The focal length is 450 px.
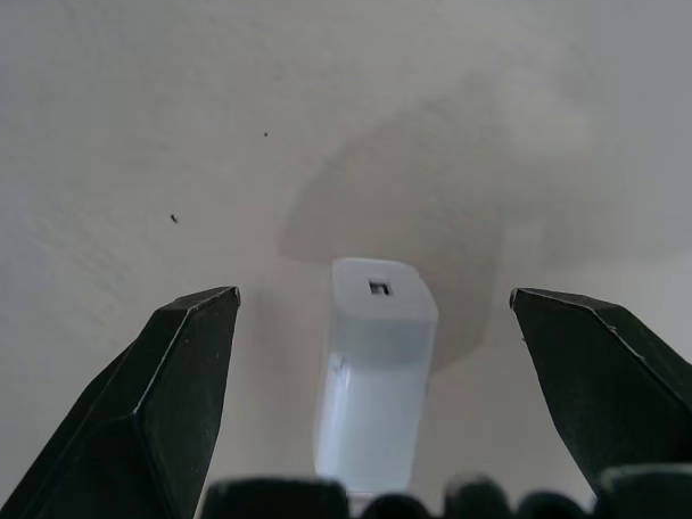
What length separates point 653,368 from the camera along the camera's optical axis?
65mm

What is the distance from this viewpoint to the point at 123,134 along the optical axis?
4.18 inches

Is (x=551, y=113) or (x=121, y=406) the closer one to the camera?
(x=121, y=406)

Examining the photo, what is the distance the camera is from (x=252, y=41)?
10.2cm

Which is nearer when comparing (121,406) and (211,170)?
(121,406)

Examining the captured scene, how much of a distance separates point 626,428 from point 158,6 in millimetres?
122

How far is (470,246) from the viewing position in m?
0.12

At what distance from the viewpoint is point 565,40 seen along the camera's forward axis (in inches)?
4.21

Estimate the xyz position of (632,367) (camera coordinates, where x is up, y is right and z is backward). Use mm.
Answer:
(-16, 43, -67)

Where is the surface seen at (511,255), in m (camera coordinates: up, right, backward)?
(0.001, 0.045, -0.122)

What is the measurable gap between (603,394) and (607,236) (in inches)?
2.53

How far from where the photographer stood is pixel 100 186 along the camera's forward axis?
0.11 m

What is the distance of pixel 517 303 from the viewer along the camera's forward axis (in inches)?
4.12

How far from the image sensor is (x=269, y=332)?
4.87 inches

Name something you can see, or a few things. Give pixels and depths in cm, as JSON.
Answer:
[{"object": "small white rectangular charger", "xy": [373, 377], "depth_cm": 9.8}]

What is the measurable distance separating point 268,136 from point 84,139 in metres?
0.04

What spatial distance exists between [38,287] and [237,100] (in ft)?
0.24
